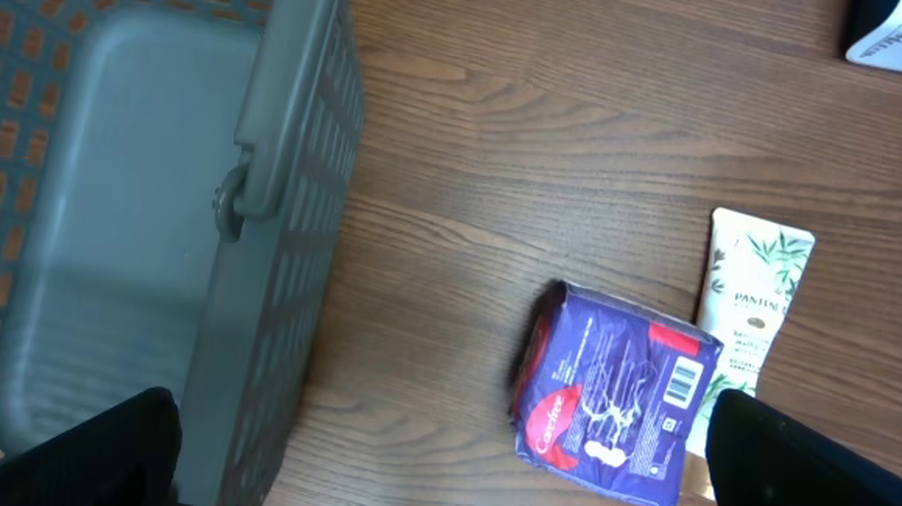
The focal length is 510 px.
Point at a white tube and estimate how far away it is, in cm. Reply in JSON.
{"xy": [761, 249], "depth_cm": 38.5}
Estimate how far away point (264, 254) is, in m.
0.142
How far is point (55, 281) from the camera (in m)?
0.417
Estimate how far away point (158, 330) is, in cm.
41.3
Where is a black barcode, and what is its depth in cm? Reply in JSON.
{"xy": [687, 369], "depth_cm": 34.9}
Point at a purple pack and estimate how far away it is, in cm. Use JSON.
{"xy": [617, 368], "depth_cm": 34.8}
